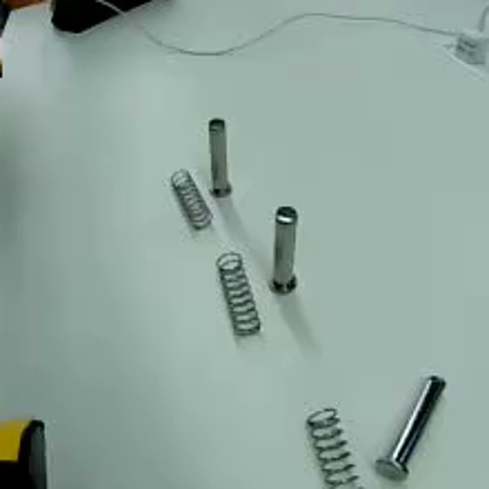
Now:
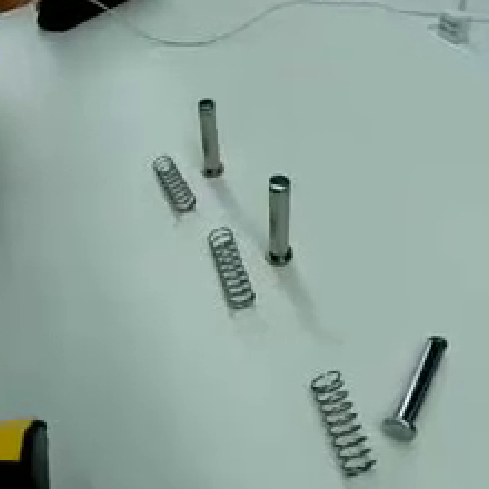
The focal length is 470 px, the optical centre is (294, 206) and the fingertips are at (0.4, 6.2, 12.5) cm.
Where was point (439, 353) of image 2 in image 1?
[438, 393]
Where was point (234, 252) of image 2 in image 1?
[242, 278]
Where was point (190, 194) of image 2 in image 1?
[207, 212]
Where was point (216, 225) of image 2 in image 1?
[226, 249]
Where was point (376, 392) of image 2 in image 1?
[371, 432]
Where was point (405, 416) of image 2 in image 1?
[398, 457]
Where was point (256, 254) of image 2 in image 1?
[261, 281]
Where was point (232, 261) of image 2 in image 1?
[240, 287]
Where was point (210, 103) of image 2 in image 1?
[220, 123]
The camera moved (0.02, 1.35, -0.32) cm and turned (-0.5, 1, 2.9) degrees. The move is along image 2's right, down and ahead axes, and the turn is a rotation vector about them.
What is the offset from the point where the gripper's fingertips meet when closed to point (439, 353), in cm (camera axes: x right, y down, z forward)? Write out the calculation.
In image 1: (438, 393)
Lens distortion: too large to triangulate
Depth by eye ≈ 22.5 cm
Right of the camera ≈ 7.5 cm
Down from the camera ≈ 7.6 cm
From the fingertips = (right, down, depth) - fingertips = (7.5, 7.6, 22.5) - (0.4, 6.2, 12.5) = (7.1, 1.4, 10.0) cm
Between the fingers? no
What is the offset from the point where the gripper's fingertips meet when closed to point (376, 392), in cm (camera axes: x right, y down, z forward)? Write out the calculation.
In image 1: (371, 432)
Lens distortion: too large to triangulate
Depth by eye ≈ 21.8 cm
Right of the camera ≈ 4.1 cm
Down from the camera ≈ 9.2 cm
From the fingertips = (right, down, depth) - fingertips = (4.1, 9.2, 21.8) - (0.4, 6.2, 12.5) = (3.7, 3.0, 9.3) cm
Between the fingers? no
